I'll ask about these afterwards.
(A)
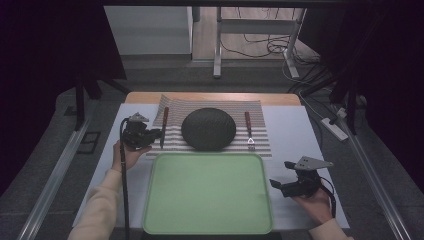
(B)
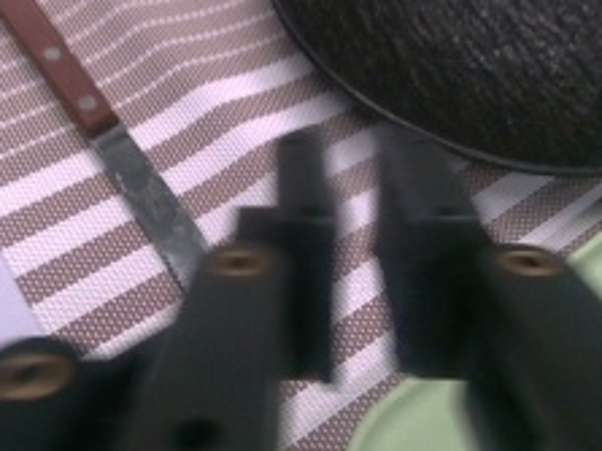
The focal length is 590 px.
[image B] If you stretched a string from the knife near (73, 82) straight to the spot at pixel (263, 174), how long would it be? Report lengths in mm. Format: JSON {"value_mm": 78}
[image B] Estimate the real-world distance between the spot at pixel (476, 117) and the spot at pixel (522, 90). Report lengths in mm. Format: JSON {"value_mm": 30}
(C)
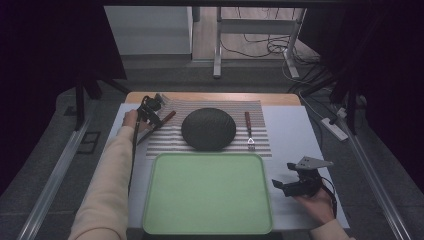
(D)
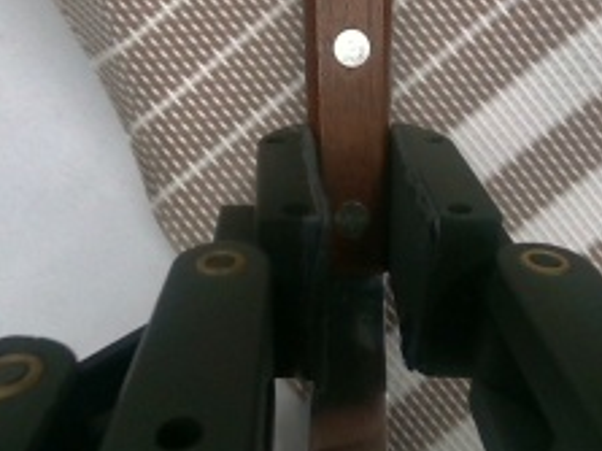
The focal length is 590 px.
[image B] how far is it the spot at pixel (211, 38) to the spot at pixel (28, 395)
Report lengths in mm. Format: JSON {"value_mm": 200}
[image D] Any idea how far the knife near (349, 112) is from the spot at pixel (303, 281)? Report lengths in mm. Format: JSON {"value_mm": 31}
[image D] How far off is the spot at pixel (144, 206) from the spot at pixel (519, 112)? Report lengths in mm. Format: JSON {"value_mm": 72}
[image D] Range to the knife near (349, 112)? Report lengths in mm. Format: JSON {"value_mm": 94}
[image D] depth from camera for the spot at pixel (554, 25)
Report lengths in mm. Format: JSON {"value_mm": 105}
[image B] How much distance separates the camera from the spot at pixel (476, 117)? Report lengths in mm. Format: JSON {"value_mm": 212}
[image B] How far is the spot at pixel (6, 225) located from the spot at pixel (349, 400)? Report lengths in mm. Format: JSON {"value_mm": 125}
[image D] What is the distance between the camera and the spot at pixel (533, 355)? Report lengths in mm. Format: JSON {"value_mm": 65}
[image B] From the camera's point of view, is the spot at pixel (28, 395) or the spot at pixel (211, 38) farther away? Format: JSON {"value": "spot at pixel (211, 38)"}
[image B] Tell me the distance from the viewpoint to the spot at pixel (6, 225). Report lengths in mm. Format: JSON {"value_mm": 194}
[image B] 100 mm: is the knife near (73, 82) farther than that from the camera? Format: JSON {"value": true}
